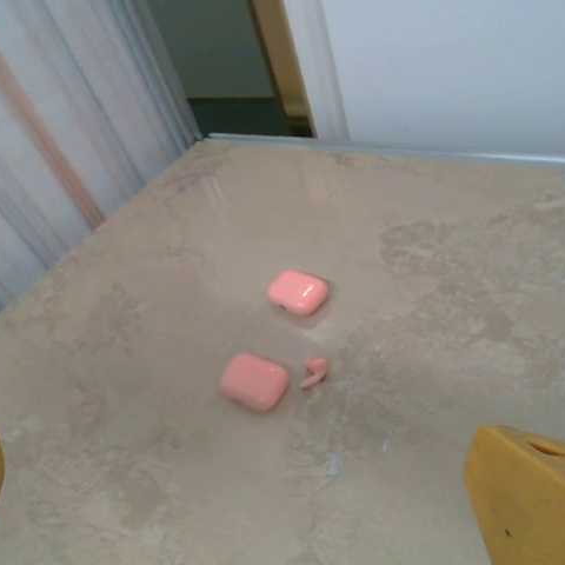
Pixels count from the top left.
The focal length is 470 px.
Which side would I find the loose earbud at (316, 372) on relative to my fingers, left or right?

I'd say right.

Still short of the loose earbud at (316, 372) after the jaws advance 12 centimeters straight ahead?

Yes

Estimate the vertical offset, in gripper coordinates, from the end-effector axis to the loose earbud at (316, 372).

The gripper should go 18.2 centimeters down.

